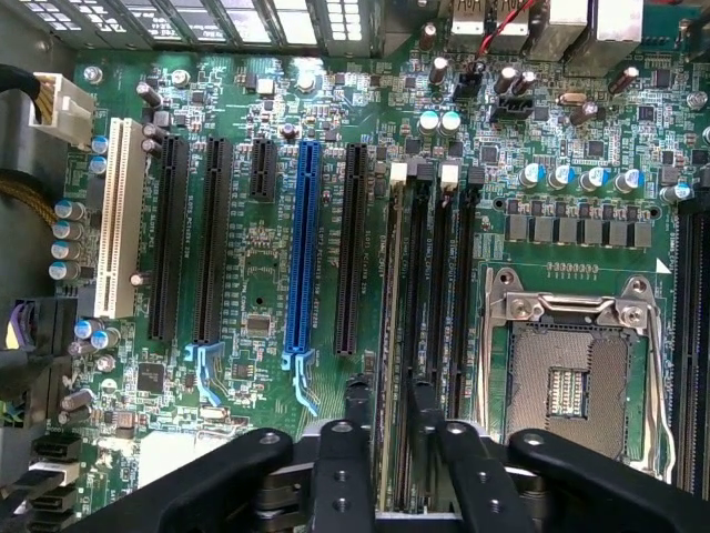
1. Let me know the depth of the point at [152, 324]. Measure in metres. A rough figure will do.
about 0.19 metres
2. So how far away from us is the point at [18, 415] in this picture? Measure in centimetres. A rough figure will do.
about 17 centimetres
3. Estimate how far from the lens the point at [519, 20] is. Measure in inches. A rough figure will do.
about 7 inches
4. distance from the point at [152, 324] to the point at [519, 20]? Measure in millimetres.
about 198 millimetres
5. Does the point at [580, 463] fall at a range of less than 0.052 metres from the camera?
no
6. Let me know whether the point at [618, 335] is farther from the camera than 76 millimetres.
yes
